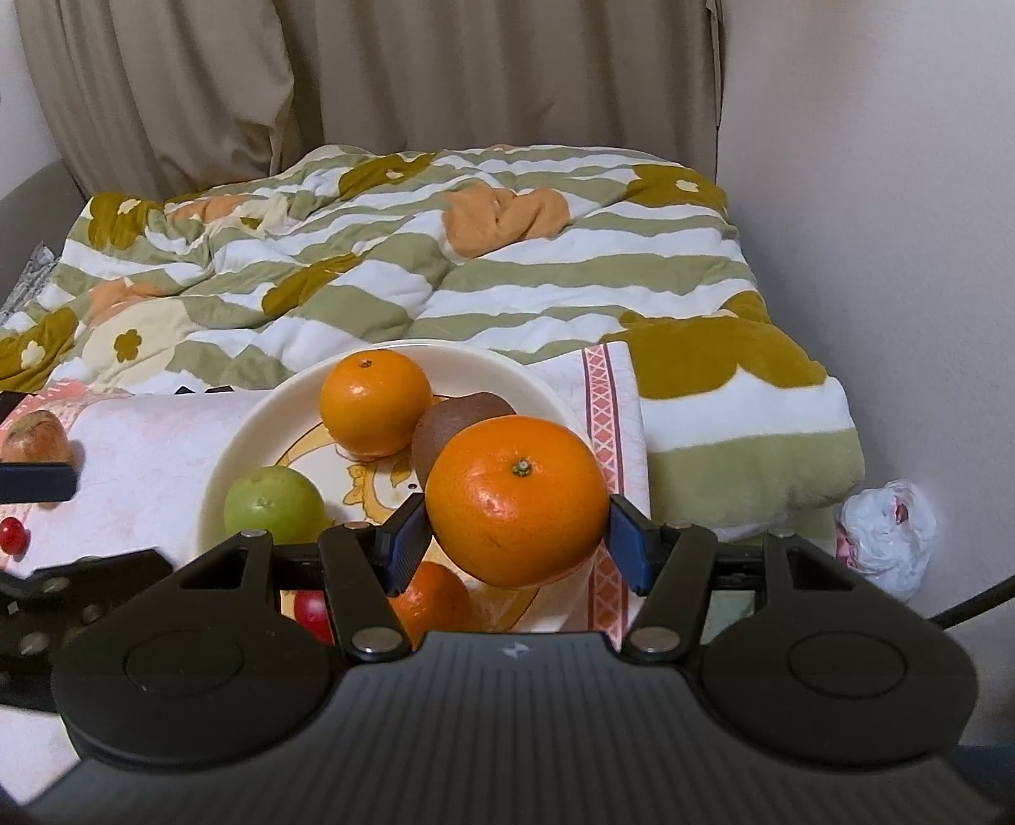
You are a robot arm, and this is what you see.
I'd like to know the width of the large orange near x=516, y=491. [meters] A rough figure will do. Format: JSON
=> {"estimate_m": 0.05}
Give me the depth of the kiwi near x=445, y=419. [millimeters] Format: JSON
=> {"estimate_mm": 213}
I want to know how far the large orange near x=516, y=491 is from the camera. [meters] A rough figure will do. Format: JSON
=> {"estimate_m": 0.12}
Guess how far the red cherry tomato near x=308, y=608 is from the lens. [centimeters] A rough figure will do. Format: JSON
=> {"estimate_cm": 16}
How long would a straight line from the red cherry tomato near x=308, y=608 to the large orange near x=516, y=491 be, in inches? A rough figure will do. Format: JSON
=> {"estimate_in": 4}
